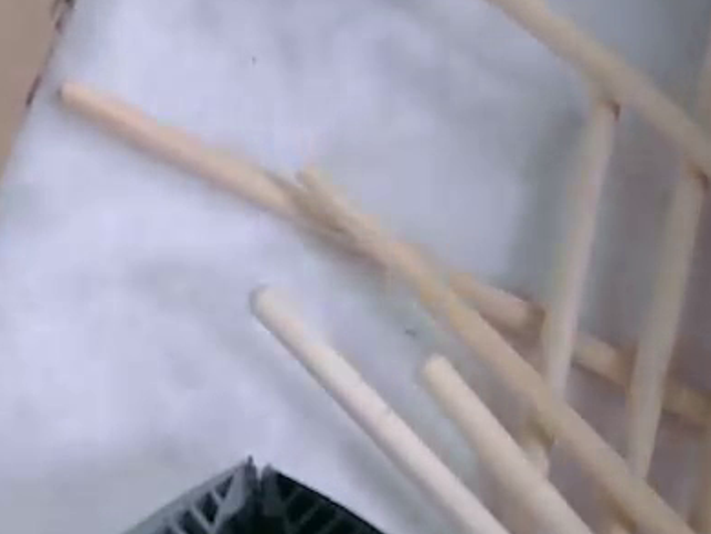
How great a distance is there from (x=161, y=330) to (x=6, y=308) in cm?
3.0

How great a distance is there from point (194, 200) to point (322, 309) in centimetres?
3.2

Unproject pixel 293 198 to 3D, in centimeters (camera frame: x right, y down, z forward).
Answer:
(-1.1, -1.3, 15.3)

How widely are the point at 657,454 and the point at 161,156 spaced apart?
10.3cm

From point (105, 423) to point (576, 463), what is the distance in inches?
3.21

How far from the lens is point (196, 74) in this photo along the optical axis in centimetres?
16.1

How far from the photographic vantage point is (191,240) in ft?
0.496

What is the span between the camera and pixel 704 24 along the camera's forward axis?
16.1cm

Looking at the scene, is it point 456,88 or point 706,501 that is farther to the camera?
point 456,88

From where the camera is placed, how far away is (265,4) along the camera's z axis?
0.165 metres

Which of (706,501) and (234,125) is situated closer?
(706,501)

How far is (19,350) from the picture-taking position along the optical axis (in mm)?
146

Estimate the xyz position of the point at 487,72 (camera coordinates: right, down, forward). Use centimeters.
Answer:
(2.4, -3.6, 16.0)

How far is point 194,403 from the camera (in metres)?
0.143

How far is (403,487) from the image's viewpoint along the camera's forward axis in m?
0.138

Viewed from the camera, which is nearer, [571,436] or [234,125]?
[571,436]

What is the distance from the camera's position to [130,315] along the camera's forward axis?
0.147 m
